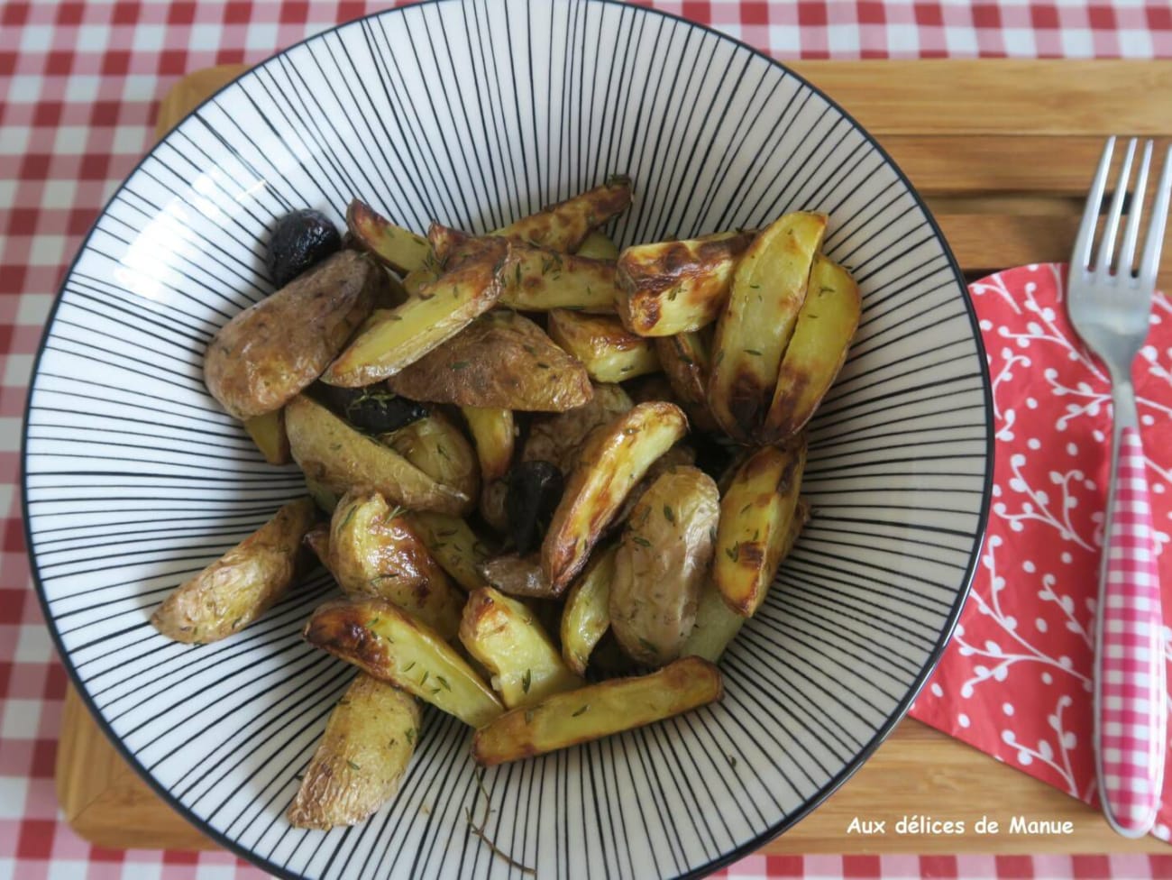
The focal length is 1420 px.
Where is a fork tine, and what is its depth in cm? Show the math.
Location: (1113, 215)
Endpoints: (1098, 279), (1132, 139)
Size in the image = sqrt((1132 - 1098)^2 + (279 - 139)^2) = 144 px
Actual size: about 4.5 cm
Depth = focal length * actual size / size in the image = 1420 * 4.5 / 144 = 44.4 cm
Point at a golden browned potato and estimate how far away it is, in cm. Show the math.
Location: (597, 711)
Endpoints: (472, 749), (718, 676)
Size in the image = sqrt((718 - 472)^2 + (749 - 676)^2) = 257 px
Actual size: about 6.2 cm
Depth = focal length * actual size / size in the image = 1420 * 6.2 / 257 = 34.3 cm
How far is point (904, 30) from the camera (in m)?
0.51
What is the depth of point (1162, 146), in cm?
45.8
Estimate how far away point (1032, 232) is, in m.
0.45
